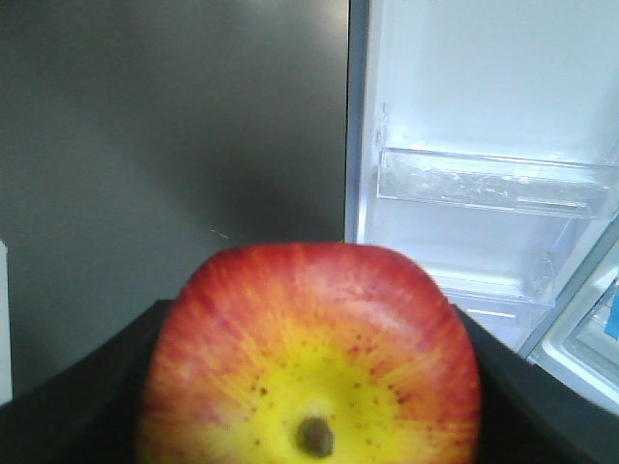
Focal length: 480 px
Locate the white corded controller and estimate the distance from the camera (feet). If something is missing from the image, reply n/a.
n/a
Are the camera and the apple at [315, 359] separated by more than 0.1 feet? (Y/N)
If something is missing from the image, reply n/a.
Y
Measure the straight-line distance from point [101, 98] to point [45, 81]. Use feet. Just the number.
0.9
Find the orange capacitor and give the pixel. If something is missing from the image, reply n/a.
n/a
